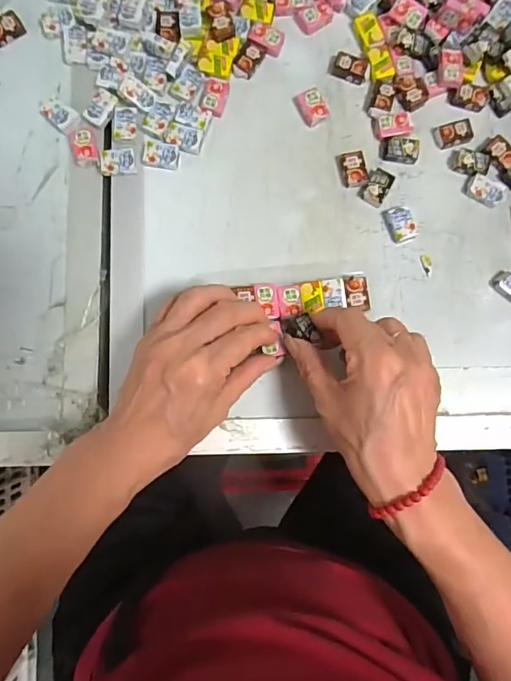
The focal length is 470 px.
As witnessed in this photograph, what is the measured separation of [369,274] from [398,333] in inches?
2.72

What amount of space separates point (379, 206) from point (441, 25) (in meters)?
0.15

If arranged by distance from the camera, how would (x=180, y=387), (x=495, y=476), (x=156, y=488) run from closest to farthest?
(x=180, y=387), (x=156, y=488), (x=495, y=476)

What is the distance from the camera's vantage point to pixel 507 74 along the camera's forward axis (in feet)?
1.19

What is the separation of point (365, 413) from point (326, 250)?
0.471ft

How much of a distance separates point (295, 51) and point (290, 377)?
10.07 inches

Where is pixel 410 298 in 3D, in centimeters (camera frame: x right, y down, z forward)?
(11.7, -3.2, 35.4)

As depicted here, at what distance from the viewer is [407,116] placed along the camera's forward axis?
36.0 centimetres

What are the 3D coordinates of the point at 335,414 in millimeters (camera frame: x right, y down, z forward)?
(48, 44, 278)

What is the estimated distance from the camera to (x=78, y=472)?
26.9 centimetres

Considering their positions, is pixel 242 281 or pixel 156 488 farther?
pixel 156 488

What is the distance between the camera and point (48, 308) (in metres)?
0.34

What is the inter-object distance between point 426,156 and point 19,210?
12.33 inches

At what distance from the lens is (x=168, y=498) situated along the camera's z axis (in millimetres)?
453

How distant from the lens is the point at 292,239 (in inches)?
13.98

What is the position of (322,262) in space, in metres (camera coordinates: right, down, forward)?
(0.051, -0.059, 0.353)

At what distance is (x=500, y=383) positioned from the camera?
347 millimetres

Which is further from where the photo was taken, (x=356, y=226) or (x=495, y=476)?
(x=495, y=476)

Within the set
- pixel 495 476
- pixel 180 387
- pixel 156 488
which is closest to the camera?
pixel 180 387

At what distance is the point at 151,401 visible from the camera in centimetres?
26.9

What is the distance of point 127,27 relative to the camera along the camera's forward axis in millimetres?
352

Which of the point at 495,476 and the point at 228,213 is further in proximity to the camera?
the point at 495,476

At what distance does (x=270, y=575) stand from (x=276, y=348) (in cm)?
17.5
